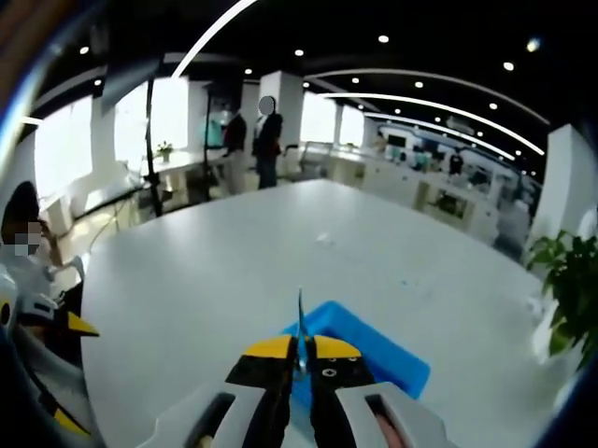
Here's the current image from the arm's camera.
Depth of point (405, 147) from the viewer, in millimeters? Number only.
4034
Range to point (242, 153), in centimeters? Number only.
228.5
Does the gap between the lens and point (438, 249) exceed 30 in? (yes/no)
No.
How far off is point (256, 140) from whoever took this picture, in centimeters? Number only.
229.2
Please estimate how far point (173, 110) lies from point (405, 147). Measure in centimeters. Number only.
515.2
